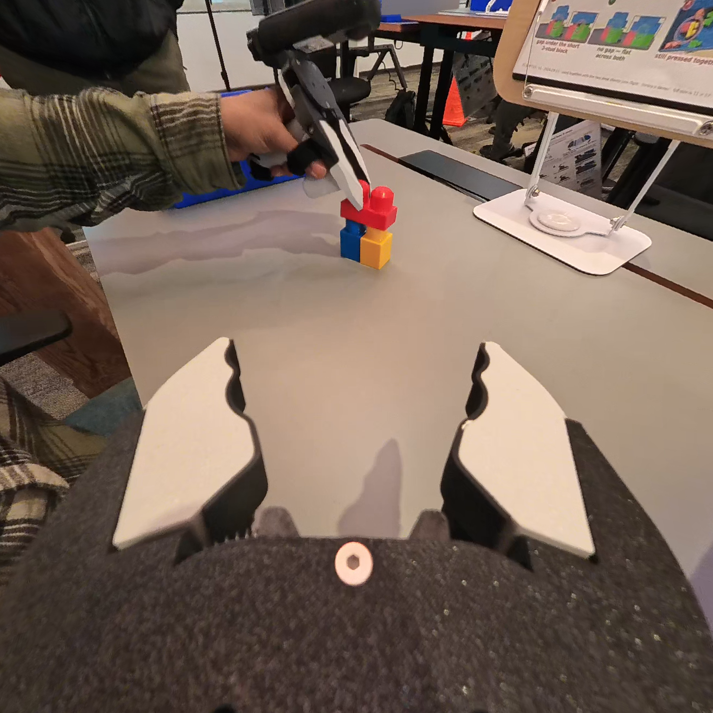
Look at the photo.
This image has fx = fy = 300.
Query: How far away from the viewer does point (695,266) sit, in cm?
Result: 41.1 cm
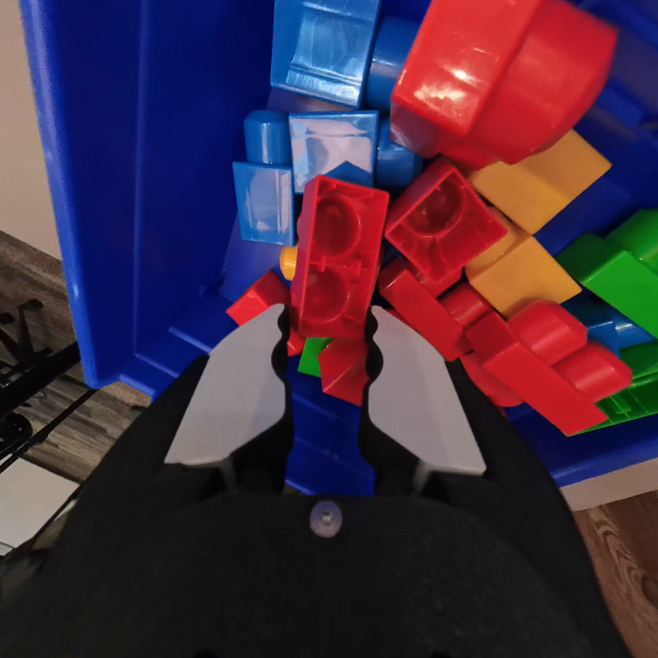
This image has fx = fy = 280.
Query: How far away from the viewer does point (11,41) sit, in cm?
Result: 15.5 cm
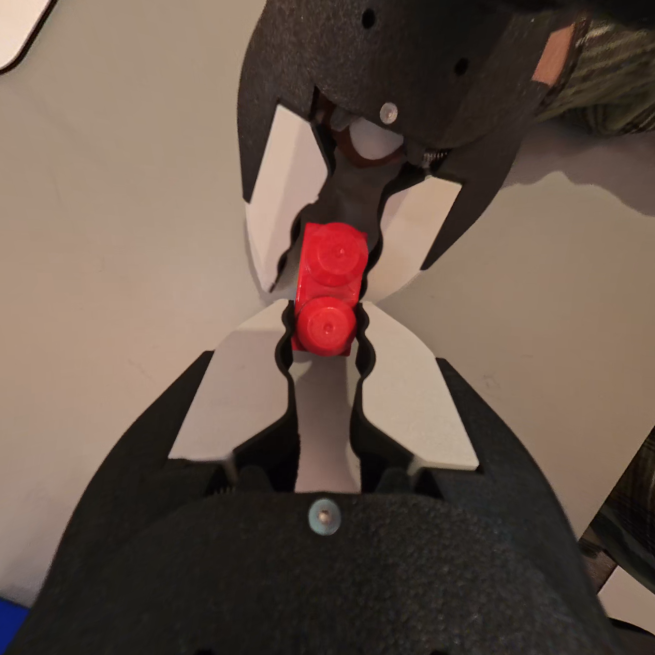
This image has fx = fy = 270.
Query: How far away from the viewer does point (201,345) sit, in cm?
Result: 18.7 cm
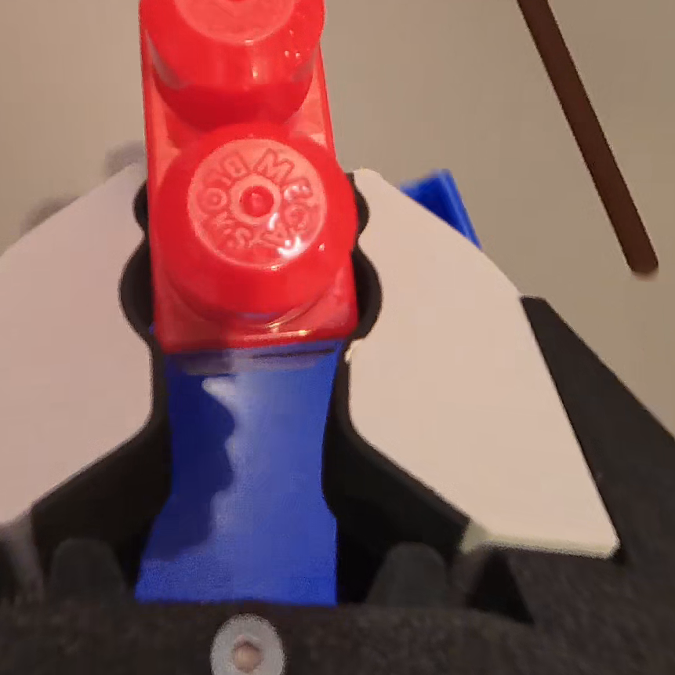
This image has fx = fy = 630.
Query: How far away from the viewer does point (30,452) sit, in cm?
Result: 6.9 cm
